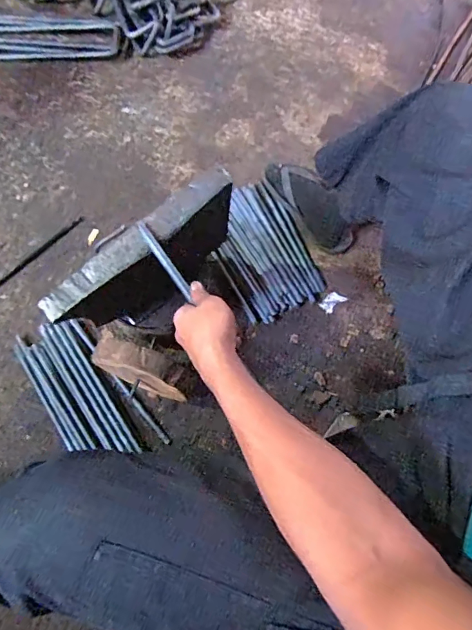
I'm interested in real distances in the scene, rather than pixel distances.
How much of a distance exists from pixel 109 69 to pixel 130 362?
889 mm

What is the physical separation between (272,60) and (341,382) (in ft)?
2.967

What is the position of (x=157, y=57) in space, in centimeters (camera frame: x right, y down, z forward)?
(-21.2, -69.4, 119.6)

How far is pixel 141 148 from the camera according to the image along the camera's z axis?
109.1cm

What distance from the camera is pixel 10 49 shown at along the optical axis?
3.917 ft

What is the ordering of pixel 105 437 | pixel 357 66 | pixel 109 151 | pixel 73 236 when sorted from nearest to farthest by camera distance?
pixel 105 437 < pixel 73 236 < pixel 109 151 < pixel 357 66

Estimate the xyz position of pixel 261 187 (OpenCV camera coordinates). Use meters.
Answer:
(0.060, -0.299, 1.052)

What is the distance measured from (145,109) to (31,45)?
1.269ft

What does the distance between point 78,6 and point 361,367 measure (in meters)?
1.262

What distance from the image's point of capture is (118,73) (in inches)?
46.25

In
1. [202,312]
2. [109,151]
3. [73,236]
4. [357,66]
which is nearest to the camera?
[202,312]

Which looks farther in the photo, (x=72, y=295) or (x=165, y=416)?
(x=165, y=416)

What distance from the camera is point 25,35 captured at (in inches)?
47.65

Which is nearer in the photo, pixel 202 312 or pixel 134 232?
pixel 202 312

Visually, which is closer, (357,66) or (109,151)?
(109,151)

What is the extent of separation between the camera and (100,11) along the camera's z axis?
125.8 cm

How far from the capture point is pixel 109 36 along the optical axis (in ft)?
3.996

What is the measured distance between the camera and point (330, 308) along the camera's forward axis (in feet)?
3.180

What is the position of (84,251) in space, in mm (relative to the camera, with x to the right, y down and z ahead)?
(-327, -136, 949)

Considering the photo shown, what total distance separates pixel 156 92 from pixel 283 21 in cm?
46.8

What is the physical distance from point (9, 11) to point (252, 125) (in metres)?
0.784

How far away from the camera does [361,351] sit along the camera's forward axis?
941 mm

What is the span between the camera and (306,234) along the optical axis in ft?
3.323
